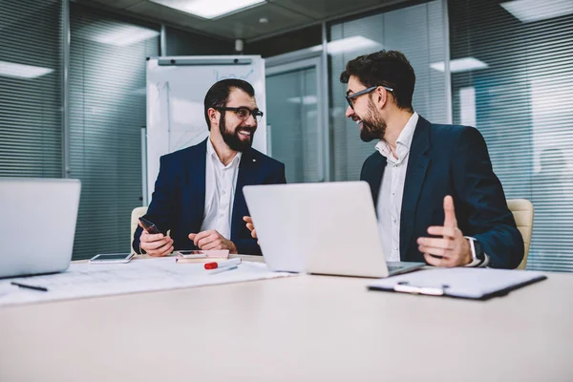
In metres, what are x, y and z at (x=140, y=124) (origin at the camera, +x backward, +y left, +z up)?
(-4.79, 1.43, 0.65)

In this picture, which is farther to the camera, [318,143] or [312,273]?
[318,143]

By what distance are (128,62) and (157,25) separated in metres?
0.54

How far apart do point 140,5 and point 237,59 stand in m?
1.09

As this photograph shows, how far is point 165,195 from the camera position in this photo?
2.37 meters

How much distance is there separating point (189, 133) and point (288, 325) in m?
3.63

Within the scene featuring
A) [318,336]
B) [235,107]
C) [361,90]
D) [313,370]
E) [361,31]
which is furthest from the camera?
[361,31]

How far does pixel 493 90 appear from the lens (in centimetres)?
395

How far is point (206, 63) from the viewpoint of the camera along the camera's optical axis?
4266 millimetres

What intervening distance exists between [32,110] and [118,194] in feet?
3.38

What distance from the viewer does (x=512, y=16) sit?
3.89 metres

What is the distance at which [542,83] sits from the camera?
3.76 m

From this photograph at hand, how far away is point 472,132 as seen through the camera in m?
1.72

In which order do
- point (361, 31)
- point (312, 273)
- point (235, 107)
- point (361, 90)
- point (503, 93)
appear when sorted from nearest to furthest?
point (312, 273), point (361, 90), point (235, 107), point (503, 93), point (361, 31)

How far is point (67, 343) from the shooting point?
637 millimetres

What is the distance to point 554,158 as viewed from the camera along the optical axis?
12.2 ft

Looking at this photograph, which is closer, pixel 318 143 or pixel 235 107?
pixel 235 107

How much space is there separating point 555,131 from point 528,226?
2.42 metres

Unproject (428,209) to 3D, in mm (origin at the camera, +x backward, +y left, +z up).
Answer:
(-1729, -504, -66)

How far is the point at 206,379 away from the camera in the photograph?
49cm

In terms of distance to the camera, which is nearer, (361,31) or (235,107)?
(235,107)

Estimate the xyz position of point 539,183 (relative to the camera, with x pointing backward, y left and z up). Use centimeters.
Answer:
(-377, -196, 6)

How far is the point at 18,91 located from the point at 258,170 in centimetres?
264
